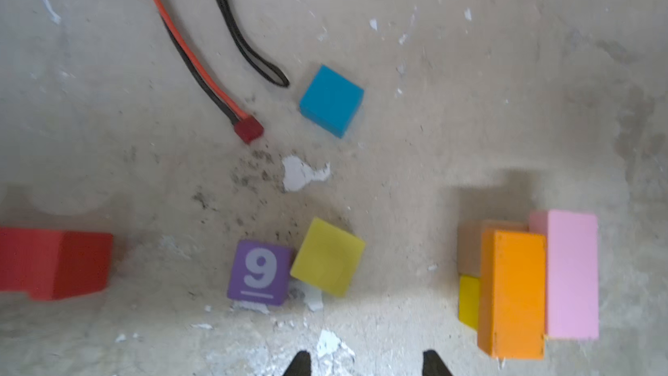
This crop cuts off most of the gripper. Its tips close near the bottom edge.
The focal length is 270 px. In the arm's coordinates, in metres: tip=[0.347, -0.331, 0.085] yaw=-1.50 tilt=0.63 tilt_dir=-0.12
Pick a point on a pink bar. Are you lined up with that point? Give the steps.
Pink bar: at (571, 274)
Where the gripper would land, going straight down: (348, 322)
Gap right in the picture ≈ 0.112 m
Gap up in the picture ≈ 0.027 m
Picture right, in the arm's axes = (cos(yaw), sin(yaw)) = (cos(-1.50), sin(-1.50)) = (0.071, -0.997)
Picture up, in the arm's axes = (-sin(yaw), cos(yaw)) = (0.997, 0.071)
Move = gap right · picture right + gap up · picture up = 0.112 · (0.071, -0.997) + 0.027 · (0.997, 0.071) = (0.035, -0.110) m
New position = tip + move = (0.347, -0.331) + (0.035, -0.110) = (0.382, -0.441) m
Distance to move = √(0.035² + (-0.110)²) = 0.115 m
Lined up (within 0.02 m)? 0.115 ≥ 0.02, so no
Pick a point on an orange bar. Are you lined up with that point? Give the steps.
Orange bar: at (513, 293)
Where the gripper would land, going straight down: (348, 322)
Gap right in the picture ≈ 0.080 m
Gap up in the picture ≈ 0.018 m
Picture right, in the arm's axes = (cos(yaw), sin(yaw)) = (cos(-1.50), sin(-1.50)) = (0.071, -0.997)
Picture up, in the arm's axes = (-sin(yaw), cos(yaw)) = (0.997, 0.071)
Move = gap right · picture right + gap up · picture up = 0.080 · (0.071, -0.997) + 0.018 · (0.997, 0.071) = (0.024, -0.078) m
New position = tip + move = (0.347, -0.331) + (0.024, -0.078) = (0.371, -0.409) m
Distance to move = √(0.024² + (-0.078)²) = 0.082 m
Lined up (within 0.02 m)? 0.082 ≥ 0.02, so no
